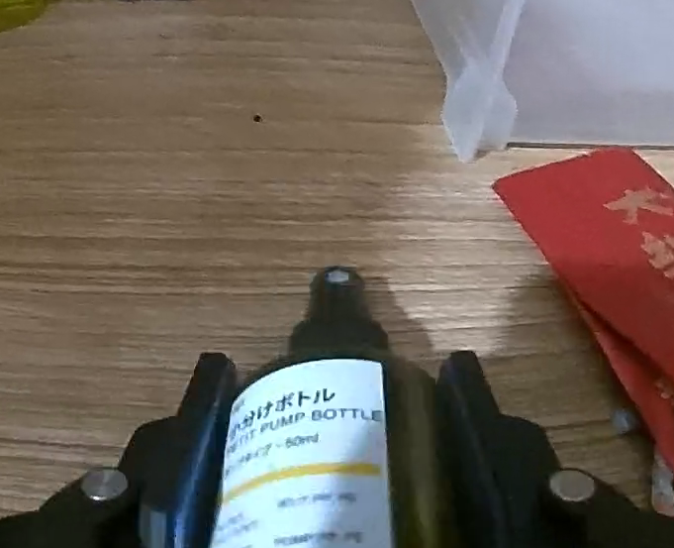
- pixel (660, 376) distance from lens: 12 centimeters.
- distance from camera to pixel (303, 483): 8 centimeters.
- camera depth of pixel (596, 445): 13 centimeters.
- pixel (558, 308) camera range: 16 centimeters.
